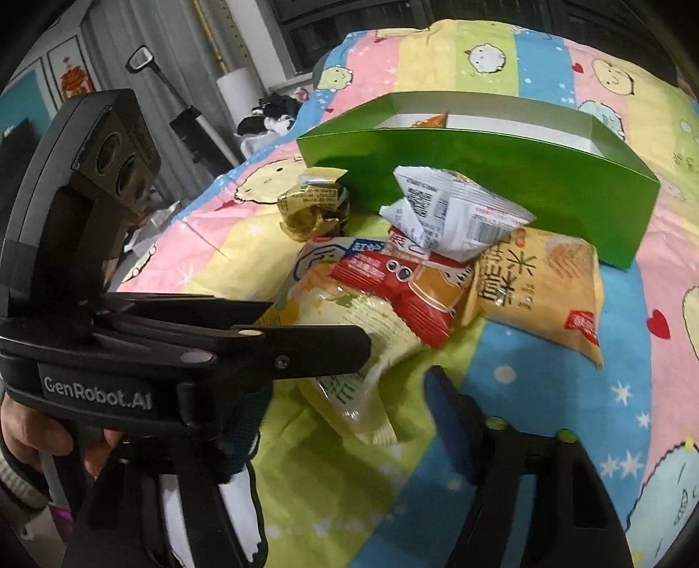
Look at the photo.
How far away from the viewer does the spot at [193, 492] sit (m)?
Approximately 0.042 m.
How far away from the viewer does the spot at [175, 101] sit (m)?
Approximately 1.029 m.
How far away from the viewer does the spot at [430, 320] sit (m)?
Approximately 0.112 m.
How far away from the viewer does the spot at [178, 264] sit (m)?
Approximately 0.246 m.
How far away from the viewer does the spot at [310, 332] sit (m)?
Approximately 0.089 m.
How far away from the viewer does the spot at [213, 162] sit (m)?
Approximately 1.103 m.
